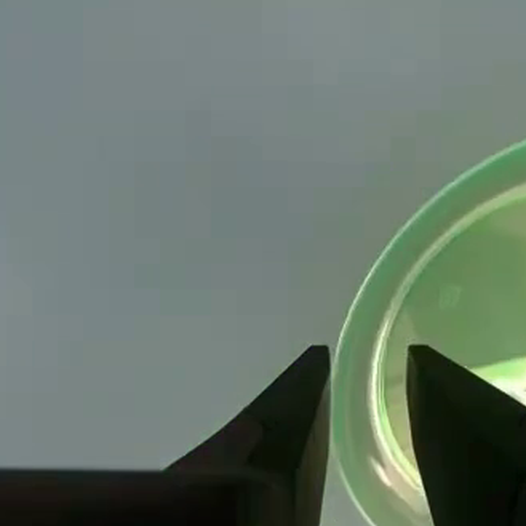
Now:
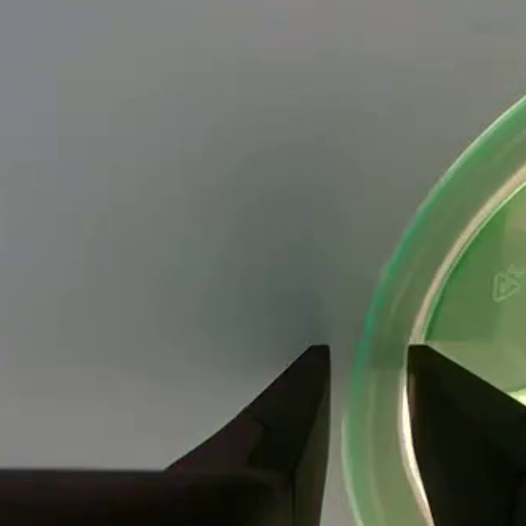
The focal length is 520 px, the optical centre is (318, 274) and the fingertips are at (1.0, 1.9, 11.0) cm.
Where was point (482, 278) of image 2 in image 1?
[430, 296]
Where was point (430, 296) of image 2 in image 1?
[392, 307]
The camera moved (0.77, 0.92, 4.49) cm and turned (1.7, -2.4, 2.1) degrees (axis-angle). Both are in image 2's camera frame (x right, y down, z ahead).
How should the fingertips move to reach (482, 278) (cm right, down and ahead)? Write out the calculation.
Same point in image 1: (430, 296)
Lens distortion: small
Corrected for the turn = (430, 296) rotated by (-1.7, 2.4, -2.1) degrees = (454, 307)
Parallax in y = 307 − 278 = 29 px
Pixels from centre = 307 − 274 = 33 px
Depth = (focal length × move down − pixels from centre × move ahead) ÷ parallax = (520 × 0.92 − 33 × 4.49) ÷ 29 = (478.4 − 148.17) ÷ 29 = 330.23 ÷ 29 = 11.4 cm
Right of the camera = (x − centre x) × depth ÷ focal length = (482 − 318) × 11.4 ÷ 520 = 3.6 cm
Down from the camera = (y − centre y) × depth ÷ focal length = (278 − 274) × 11.4 ÷ 520 = 0.1 cm
Offset = (right, down, depth) − fingertips = (3.6, 0.1, 11.4) − (1.0, 1.9, 11.0) = (2.6, -1.8, 0.4) cm
Between the fingers? maybe
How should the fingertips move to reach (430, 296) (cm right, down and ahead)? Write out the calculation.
Same point in image 1: (392, 307)
Lens distortion: small
Corrected for the turn = (392, 307) rotated by (-1.7, 2.4, -2.1) degrees = (416, 320)
Parallax in y = 320 − 296 = 24 px
Pixels from centre = 320 − 274 = 46 px
Depth = (focal length × move down − pixels from centre × move ahead) ÷ parallax = (520 × 0.92 − 46 × 4.49) ÷ 24 = (478.4 − 206.54) ÷ 24 = 271.86 ÷ 24 = 11.3 cm
Right of the camera = (x − centre x) × depth ÷ focal length = (430 − 318) × 11.3 ÷ 520 = 2.4 cm
Down from the camera = (y − centre y) × depth ÷ focal length = (296 − 274) × 11.3 ÷ 520 = 0.5 cm
Offset = (right, down, depth) − fingertips = (2.4, 0.5, 11.3) − (1.0, 1.9, 11.0) = (1.4, -1.4, 0.3) cm
Between the fingers? maybe
